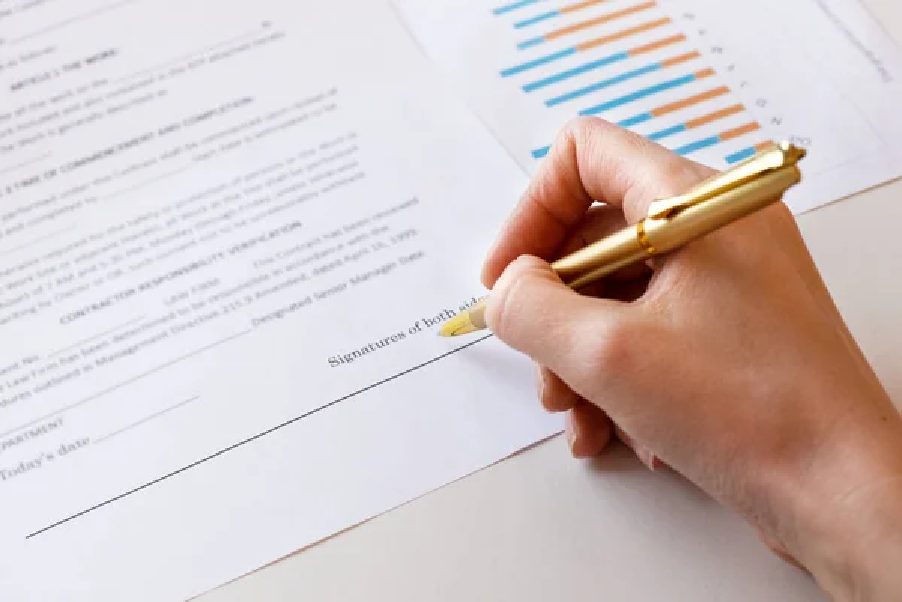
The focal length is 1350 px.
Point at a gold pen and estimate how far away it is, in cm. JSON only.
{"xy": [669, 224], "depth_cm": 42.9}
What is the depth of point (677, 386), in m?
0.432
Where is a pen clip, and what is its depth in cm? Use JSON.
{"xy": [728, 179], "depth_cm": 41.2}
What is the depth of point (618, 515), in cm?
49.4
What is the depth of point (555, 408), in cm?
50.6
